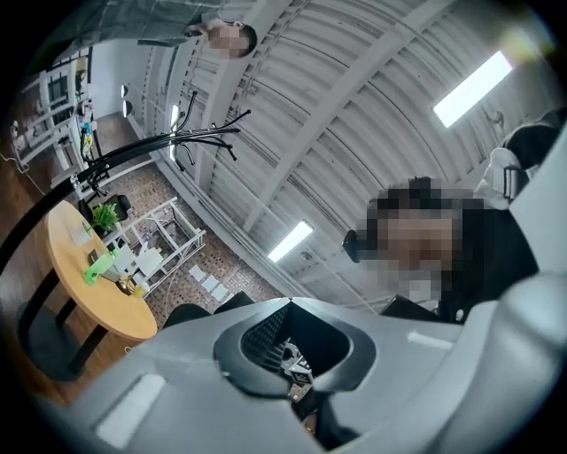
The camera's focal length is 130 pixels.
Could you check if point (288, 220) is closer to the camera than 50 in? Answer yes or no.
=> no
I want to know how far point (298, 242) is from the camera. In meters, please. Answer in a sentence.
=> Point (298, 242) has a depth from the camera of 1.845 m.
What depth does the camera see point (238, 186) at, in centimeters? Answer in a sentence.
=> Seen from the camera, point (238, 186) lies at a depth of 261.1 cm.
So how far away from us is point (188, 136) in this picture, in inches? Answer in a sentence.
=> Point (188, 136) has a depth from the camera of 16.2 in.
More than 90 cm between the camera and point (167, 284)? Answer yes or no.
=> yes
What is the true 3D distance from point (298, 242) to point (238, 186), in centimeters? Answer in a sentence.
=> As the crow flies, point (298, 242) to point (238, 186) is 175.1 cm.
